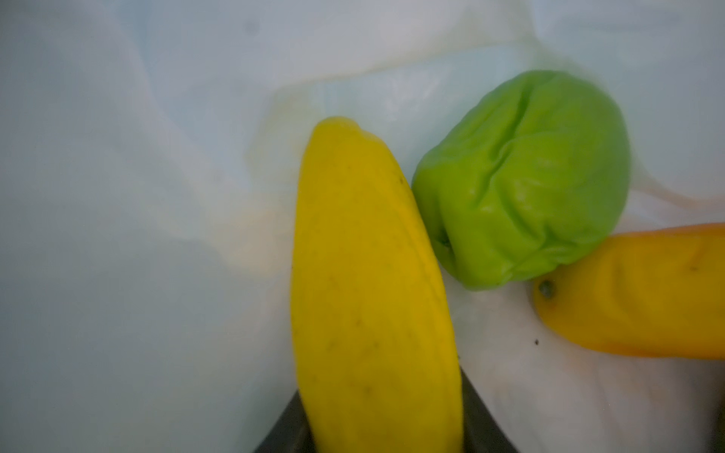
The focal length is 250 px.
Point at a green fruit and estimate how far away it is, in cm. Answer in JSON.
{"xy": [522, 183], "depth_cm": 7.2}
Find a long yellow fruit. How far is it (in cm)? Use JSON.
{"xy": [635, 301], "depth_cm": 8.0}
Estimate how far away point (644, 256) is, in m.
0.08
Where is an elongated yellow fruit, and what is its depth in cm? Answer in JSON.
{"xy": [358, 189], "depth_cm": 7.4}
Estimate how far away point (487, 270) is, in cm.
7.8
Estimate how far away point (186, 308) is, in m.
0.11
